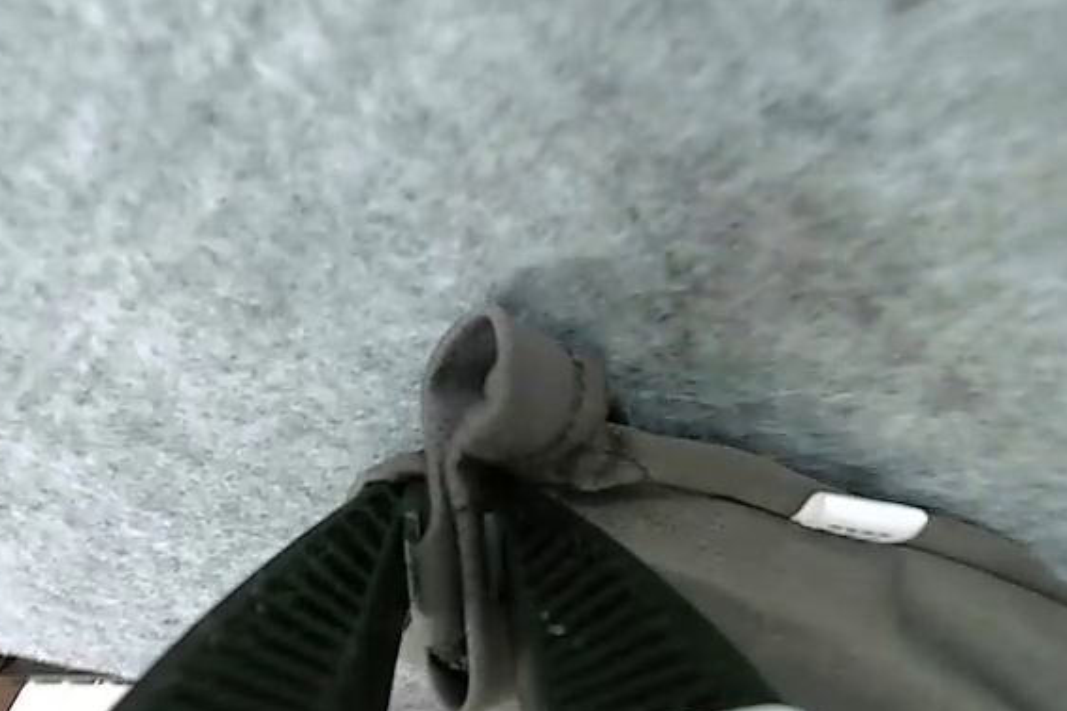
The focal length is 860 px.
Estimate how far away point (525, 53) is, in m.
0.095
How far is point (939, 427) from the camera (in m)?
0.124
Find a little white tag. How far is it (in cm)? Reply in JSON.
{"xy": [860, 517], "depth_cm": 12.7}
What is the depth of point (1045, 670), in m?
0.131
